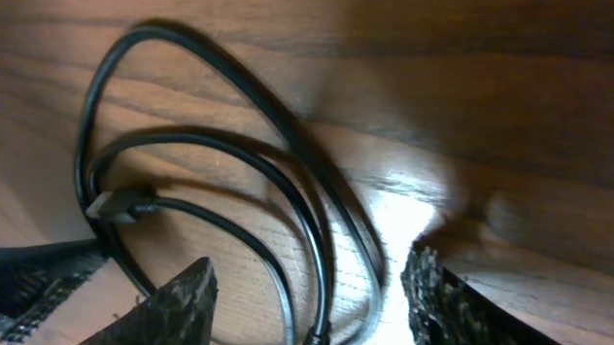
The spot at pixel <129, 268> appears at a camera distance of 0.17 m.
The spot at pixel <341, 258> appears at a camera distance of 0.11 m.
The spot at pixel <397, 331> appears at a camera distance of 0.11 m.
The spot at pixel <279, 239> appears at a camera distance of 0.11 m.
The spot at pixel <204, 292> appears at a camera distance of 0.09 m.
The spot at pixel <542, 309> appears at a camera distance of 0.08 m.
